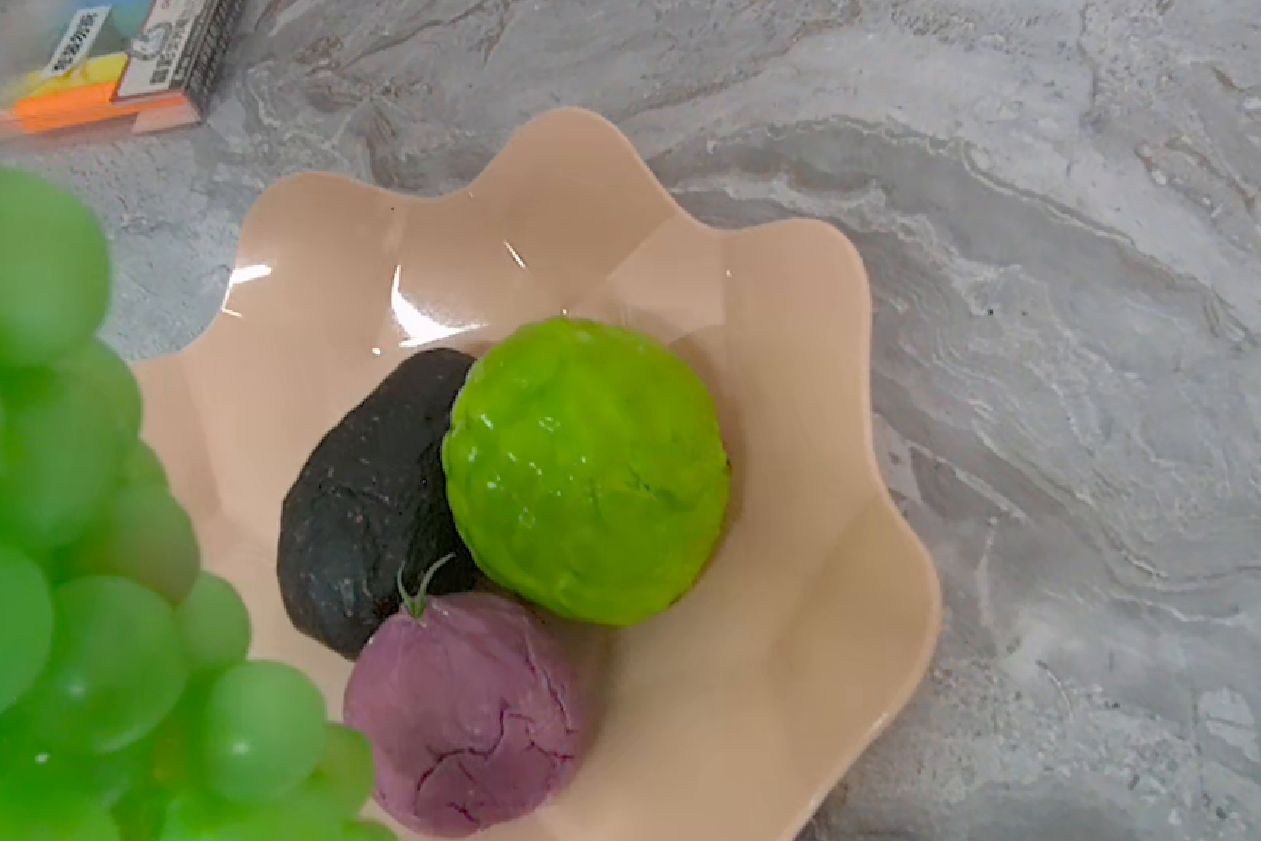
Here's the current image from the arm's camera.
Question: Down or up in the picture: which way must the avocado go to end up at the purple ball at 467,730?
Answer: down

Question: Versus the avocado, is the bumpy green ball at 583,468 further right or further left in the image?
Answer: right

Question: Up or down in the image: which way must the bumpy green ball at 583,468 move to reach the purple ball at 467,730?
Answer: down

Question: Is the bumpy green ball at 583,468 less than 20 cm wide from edge to edge? True or false?
Answer: true

